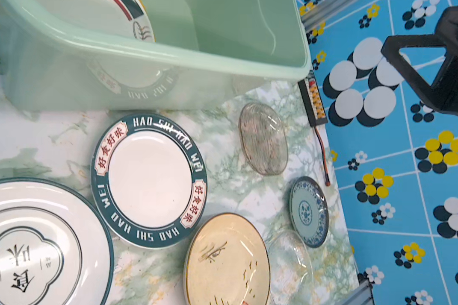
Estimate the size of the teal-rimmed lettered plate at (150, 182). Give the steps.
Real size ~ 17.9 cm
Edge pixels: (149, 113), (149, 247)
Size in the image = 247 - 113 = 134 px
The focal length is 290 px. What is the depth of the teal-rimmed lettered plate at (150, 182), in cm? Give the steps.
Depth = focal length * real size / size in the image = 290 * 17.9 / 134 = 38.7 cm
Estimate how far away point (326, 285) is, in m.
0.664
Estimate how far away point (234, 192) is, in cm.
52.9
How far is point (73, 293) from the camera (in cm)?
32.4
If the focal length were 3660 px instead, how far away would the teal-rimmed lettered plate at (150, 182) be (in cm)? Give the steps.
Depth = focal length * real size / size in the image = 3660 * 17.9 / 134 = 488.9 cm
